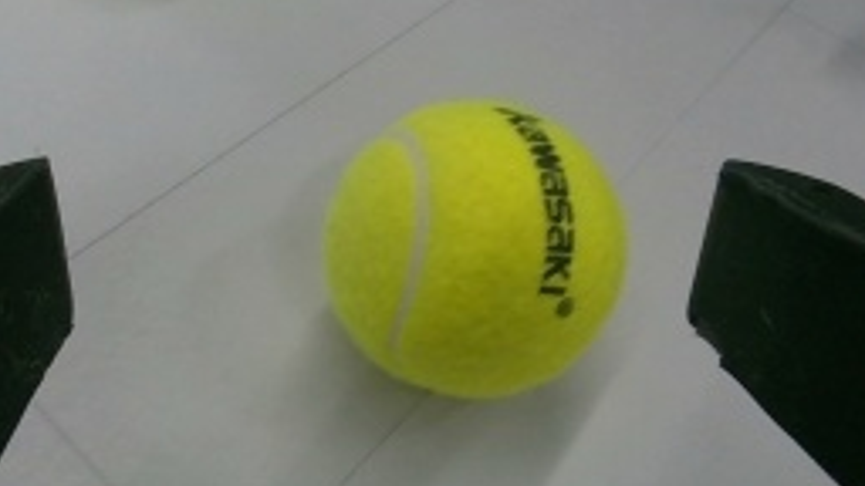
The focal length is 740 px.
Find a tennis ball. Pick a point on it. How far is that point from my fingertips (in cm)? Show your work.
Where the fingertips would meet: at (366, 228), depth ≈ 10.8 cm
Tennis ball: at (474, 244), depth ≈ 13.8 cm
Ahead = object depth - fingertip depth = 13.8 - 10.8 = 3.0 cm
Right of the fingertips ≈ 2.2 cm
Down from the fingertips ≈ 0.2 cm
Distance = √(ahead² + right² + down²) = √(3.0² + 2.2² + 0.2²) = 3.7 cm
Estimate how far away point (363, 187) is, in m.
0.15
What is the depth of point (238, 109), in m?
0.23
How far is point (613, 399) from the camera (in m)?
0.19
